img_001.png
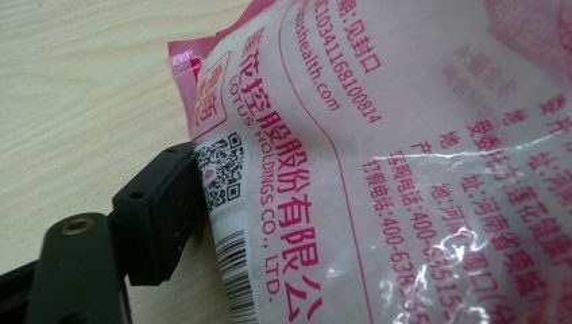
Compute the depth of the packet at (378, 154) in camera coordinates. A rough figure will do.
0.06 meters
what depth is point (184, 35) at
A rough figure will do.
0.14 meters
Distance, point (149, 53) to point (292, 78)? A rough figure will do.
0.10 meters
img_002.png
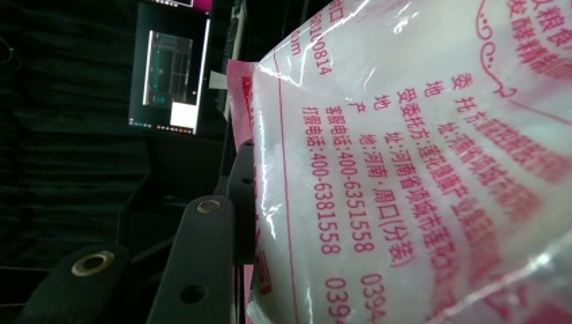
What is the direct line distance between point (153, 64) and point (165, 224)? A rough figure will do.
1.02 meters
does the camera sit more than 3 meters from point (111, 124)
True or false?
false
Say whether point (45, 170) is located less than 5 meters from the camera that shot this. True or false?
true
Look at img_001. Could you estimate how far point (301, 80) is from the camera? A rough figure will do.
0.06 meters
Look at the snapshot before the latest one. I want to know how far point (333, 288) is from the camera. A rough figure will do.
0.05 meters
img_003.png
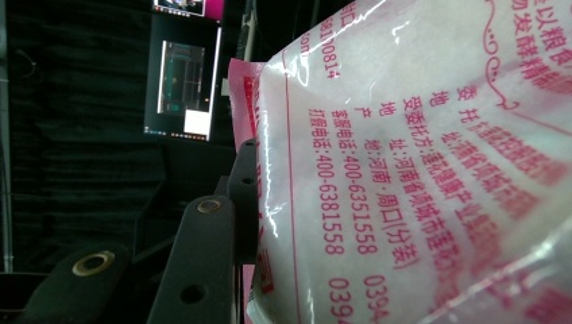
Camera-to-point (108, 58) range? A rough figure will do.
2.24 meters
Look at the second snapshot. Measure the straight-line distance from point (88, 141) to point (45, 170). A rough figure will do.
0.41 meters
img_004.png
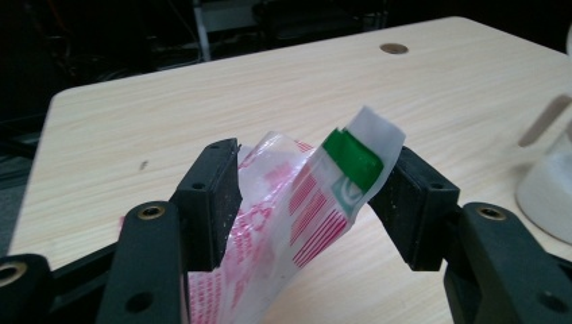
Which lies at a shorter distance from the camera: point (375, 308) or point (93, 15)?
point (375, 308)
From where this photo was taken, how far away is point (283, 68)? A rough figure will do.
0.47 meters
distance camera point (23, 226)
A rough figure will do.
0.26 meters
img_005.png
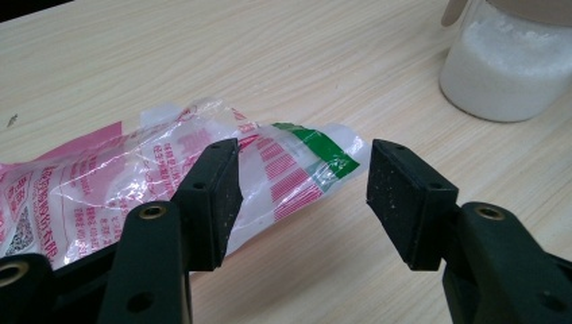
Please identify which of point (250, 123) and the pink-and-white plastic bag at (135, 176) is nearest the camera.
the pink-and-white plastic bag at (135, 176)
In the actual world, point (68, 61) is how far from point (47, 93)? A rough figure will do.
0.05 meters
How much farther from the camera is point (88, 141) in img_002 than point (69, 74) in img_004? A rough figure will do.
0.77 meters
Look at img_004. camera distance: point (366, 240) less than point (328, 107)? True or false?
true
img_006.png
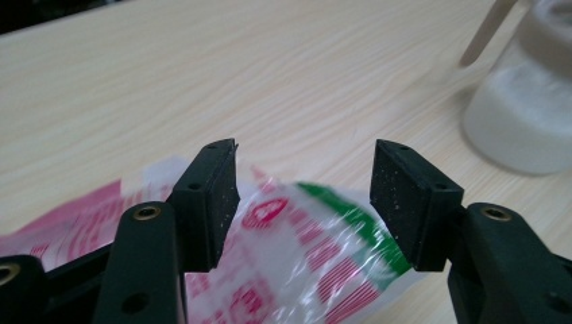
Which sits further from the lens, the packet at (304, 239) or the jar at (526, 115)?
the jar
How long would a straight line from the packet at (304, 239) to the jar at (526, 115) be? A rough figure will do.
0.16 meters
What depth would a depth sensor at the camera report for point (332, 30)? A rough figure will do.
0.33 meters
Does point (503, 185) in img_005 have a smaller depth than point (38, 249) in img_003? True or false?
true
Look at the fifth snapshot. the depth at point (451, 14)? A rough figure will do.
0.25 meters
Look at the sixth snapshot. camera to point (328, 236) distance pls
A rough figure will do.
0.14 meters
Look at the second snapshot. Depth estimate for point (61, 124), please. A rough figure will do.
2.24 meters
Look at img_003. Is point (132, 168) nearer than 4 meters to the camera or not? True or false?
true
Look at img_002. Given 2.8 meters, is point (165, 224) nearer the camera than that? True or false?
true
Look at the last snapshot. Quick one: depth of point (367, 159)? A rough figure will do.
0.22 meters
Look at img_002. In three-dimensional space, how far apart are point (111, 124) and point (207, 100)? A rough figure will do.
0.93 meters
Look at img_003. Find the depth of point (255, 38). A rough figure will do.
1.36 meters
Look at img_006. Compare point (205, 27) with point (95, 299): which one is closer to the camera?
point (95, 299)
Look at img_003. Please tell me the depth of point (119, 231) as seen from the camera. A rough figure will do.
2.50 meters
